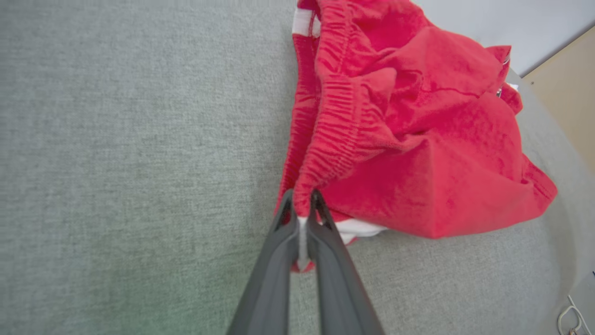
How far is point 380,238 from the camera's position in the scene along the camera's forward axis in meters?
0.140

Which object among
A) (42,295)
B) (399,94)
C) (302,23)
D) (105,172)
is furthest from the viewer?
(302,23)

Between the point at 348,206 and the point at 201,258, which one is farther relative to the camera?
the point at 348,206

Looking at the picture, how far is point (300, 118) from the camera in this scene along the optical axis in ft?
0.429

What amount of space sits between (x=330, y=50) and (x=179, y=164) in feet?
0.322

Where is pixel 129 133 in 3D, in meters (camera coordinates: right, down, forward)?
(-0.077, -0.013, 0.106)

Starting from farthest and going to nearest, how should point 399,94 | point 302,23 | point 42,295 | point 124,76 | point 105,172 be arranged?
point 302,23, point 399,94, point 124,76, point 105,172, point 42,295

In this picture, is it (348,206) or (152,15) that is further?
(152,15)

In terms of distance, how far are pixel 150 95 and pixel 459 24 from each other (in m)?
0.979

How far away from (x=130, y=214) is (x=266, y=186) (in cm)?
5.9

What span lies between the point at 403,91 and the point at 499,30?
105.8 centimetres

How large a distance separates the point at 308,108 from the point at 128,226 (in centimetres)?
10.4

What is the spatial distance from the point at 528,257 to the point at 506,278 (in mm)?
43

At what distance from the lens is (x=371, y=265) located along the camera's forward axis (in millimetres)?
129

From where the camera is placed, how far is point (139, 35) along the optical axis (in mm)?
134

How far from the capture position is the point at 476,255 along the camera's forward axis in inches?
6.41

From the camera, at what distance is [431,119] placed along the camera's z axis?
15.6cm

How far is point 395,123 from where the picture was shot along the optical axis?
0.494ft

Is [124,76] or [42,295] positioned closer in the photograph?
[42,295]

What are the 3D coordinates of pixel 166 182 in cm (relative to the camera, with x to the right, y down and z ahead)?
(-5.7, 0.9, 10.2)

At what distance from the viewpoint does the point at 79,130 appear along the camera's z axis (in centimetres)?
9.9

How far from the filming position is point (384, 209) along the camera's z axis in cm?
12.5

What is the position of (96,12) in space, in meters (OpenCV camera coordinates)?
(-0.119, -0.090, 0.132)
